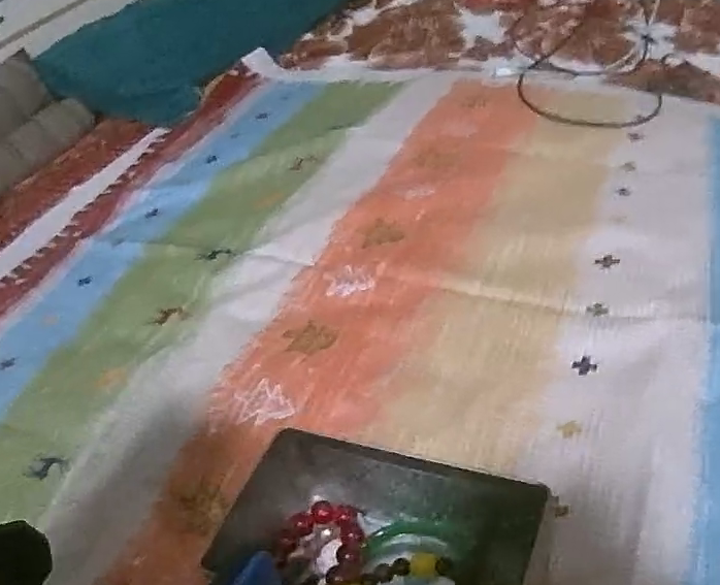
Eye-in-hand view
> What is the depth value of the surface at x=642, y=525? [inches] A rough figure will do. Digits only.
12
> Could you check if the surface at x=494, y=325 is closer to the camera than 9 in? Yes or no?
No
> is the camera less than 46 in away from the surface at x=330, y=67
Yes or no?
Yes
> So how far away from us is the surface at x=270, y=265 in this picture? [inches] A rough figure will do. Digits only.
21
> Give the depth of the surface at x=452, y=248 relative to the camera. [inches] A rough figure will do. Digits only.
20
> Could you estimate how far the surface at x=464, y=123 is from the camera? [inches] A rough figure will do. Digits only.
27
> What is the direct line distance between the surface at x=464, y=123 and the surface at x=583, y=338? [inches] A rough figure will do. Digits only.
14
